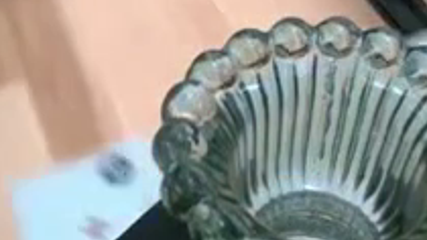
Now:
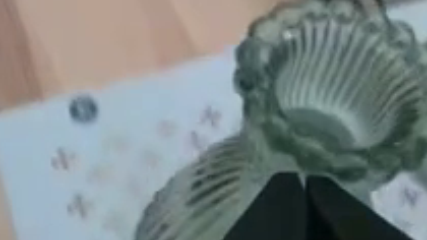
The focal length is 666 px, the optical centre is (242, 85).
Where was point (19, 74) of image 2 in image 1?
[79, 119]
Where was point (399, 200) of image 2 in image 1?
out of view
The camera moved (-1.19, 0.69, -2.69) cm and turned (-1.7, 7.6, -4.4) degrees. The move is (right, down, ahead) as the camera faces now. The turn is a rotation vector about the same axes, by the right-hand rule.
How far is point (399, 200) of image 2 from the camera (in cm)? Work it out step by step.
In image 1: out of view, so can't triangulate
Depth by eye: about 20.6 cm
